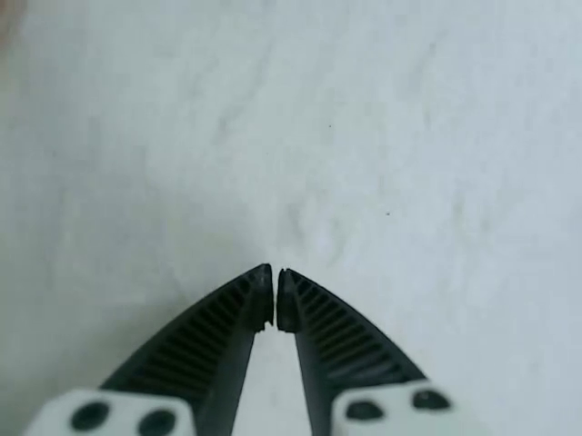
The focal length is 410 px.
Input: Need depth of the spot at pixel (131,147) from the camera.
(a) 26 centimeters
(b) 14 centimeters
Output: b
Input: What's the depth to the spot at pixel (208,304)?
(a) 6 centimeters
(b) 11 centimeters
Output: b
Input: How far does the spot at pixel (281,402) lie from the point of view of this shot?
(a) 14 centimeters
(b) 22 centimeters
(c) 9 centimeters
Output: a
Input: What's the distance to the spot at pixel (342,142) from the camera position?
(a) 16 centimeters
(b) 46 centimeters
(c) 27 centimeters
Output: a
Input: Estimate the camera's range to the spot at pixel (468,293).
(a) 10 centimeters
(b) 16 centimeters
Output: b
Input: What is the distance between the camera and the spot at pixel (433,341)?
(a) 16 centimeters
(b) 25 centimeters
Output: a
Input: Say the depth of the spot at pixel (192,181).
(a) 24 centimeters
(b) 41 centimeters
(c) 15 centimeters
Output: c
